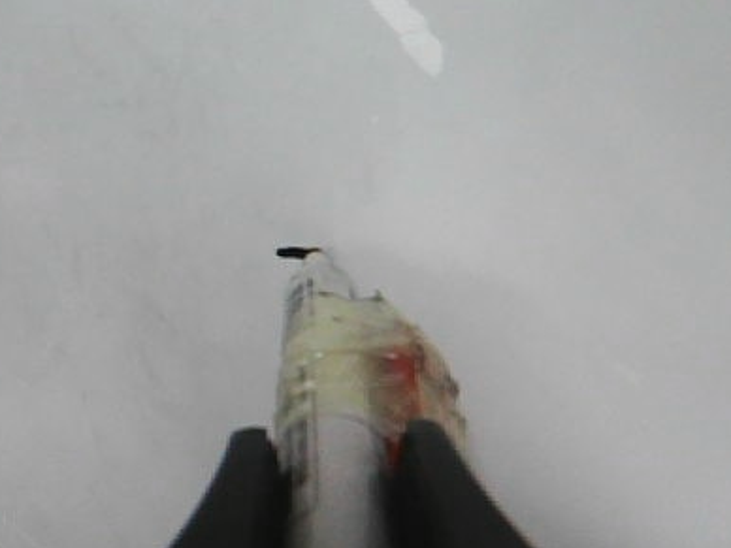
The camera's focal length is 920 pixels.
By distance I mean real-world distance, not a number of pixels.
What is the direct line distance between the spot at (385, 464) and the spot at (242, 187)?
Best guess: 4.5 inches.
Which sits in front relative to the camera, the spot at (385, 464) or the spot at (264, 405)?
The spot at (385, 464), I think.
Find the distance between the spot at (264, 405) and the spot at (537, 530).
Around 2.6 inches, point to point.
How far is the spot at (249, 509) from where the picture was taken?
Roughly 3.6 inches.
